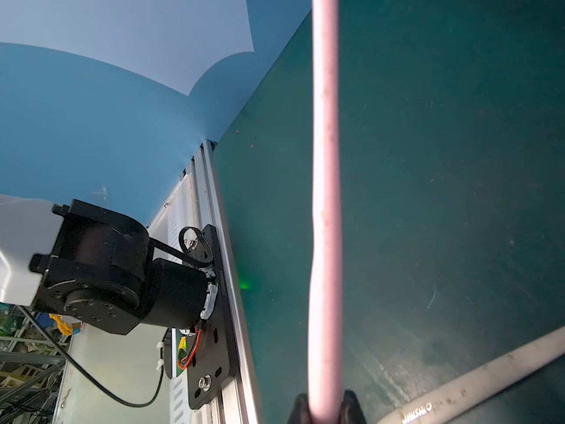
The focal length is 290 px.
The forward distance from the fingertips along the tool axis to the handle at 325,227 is 1 centimetre.
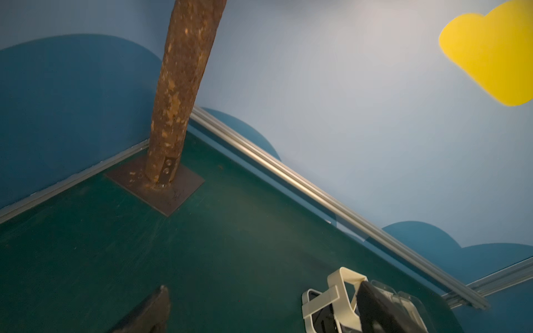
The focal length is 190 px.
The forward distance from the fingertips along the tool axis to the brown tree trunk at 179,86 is 22 centimetres.
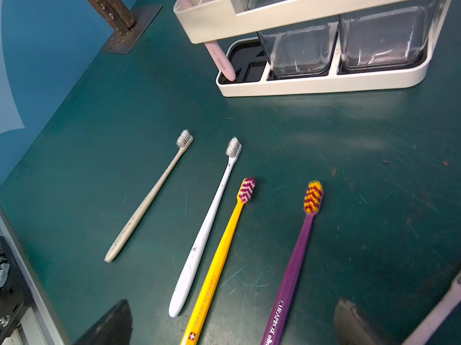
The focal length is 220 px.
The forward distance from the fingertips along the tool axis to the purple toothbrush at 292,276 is 7 centimetres.
